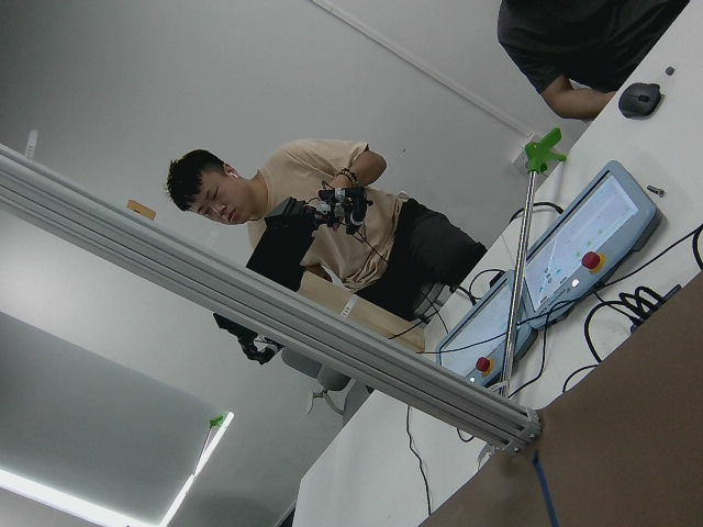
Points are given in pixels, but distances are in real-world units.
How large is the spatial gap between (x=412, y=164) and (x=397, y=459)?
1575mm

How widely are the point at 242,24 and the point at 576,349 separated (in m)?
2.009

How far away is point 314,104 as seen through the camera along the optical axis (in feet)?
7.802

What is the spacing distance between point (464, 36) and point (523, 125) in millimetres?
490

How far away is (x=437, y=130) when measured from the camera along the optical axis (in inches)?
94.45

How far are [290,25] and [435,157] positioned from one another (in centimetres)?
88.9

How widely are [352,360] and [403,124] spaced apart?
6.361 ft

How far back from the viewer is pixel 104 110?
8.049 feet

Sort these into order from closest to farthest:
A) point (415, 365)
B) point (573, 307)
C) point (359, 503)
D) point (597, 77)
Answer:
1. point (415, 365)
2. point (573, 307)
3. point (359, 503)
4. point (597, 77)

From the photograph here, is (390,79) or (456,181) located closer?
(390,79)

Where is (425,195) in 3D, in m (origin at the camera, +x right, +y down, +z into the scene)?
(0.367, -0.332, 2.560)

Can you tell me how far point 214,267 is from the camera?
0.586m

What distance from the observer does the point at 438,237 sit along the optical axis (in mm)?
1536

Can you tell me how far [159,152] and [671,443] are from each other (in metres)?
2.511

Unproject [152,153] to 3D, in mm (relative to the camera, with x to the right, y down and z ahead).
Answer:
(-1005, -545, 2543)

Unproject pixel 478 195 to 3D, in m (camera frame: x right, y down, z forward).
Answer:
(0.628, -0.330, 2.544)

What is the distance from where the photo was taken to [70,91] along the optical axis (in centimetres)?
242.1

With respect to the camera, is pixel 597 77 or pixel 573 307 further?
pixel 597 77

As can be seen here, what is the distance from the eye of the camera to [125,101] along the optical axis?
2.425 m

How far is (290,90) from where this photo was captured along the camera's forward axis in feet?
7.722

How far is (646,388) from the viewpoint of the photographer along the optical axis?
56.5cm

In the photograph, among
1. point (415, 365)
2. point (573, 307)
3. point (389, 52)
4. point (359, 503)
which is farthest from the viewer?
point (389, 52)
